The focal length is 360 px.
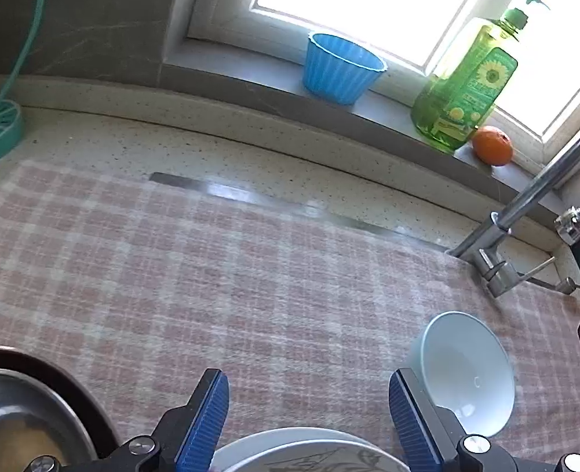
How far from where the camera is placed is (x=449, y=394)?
26.9cm

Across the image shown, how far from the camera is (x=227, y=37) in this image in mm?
475

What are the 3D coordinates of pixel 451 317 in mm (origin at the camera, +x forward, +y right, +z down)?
(272, 136, 66)

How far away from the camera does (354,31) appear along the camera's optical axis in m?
0.498

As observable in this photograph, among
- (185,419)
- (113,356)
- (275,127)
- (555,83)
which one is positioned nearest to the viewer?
(185,419)

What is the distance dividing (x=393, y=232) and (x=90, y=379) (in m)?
0.383

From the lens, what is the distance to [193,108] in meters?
0.433

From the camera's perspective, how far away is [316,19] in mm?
485

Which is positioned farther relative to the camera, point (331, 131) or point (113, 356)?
point (331, 131)

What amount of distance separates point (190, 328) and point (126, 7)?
378 mm

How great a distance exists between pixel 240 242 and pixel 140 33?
0.972ft

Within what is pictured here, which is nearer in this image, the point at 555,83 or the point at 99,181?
the point at 99,181

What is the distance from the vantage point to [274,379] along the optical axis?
250 mm

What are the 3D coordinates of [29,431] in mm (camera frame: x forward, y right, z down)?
(134, -146, 99)

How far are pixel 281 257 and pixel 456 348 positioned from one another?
181mm

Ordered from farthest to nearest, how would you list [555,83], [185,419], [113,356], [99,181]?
[555,83], [99,181], [113,356], [185,419]

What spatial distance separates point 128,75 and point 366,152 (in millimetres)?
341

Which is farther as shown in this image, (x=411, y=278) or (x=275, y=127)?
(x=275, y=127)

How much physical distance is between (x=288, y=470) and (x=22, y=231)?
291mm

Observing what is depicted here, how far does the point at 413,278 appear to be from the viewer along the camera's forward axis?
373 mm

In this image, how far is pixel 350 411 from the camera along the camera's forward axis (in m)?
0.251

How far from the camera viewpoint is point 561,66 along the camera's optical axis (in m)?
0.500

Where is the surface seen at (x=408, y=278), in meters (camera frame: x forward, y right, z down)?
(0.371, 0.129, 0.044)
